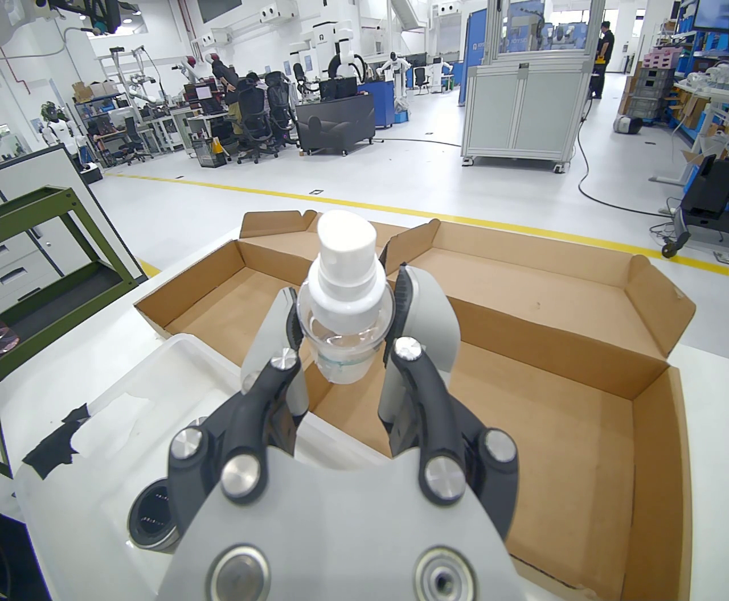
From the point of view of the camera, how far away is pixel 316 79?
3.26 meters

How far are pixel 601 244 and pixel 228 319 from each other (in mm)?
1751

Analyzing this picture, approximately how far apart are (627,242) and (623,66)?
563.3 centimetres

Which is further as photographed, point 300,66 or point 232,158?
point 232,158

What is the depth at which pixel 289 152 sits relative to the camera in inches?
155.23

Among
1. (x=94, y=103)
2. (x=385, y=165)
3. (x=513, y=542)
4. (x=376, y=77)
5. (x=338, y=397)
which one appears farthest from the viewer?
(x=94, y=103)

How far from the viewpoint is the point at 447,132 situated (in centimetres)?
353.2

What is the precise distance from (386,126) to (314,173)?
2000 millimetres

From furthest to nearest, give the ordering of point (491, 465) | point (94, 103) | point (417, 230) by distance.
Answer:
1. point (94, 103)
2. point (417, 230)
3. point (491, 465)

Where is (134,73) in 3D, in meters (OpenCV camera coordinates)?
(-3.742, -3.653, 4.177)

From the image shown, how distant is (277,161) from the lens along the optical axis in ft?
11.98

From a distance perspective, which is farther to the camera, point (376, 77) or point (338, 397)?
point (376, 77)

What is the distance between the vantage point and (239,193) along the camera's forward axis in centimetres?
281.5

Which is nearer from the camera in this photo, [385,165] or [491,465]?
[491,465]

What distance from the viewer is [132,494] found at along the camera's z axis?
27.3 centimetres

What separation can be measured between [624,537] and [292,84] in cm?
448.2

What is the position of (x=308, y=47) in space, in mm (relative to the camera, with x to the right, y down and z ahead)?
(-587, -2961, 3149)

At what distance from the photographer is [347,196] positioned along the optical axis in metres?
2.34

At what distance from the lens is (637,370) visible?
0.25 m

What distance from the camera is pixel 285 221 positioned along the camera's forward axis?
0.61 metres

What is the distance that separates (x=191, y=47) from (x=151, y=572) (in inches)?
294.04

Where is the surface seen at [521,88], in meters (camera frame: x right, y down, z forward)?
(1.247, -1.538, 1.942)

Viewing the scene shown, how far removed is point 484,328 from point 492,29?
2.88 meters
